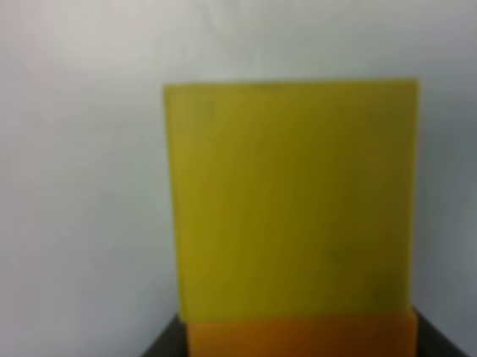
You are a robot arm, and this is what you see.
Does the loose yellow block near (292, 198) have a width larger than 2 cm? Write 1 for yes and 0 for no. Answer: 1
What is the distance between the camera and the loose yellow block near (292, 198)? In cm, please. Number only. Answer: 9
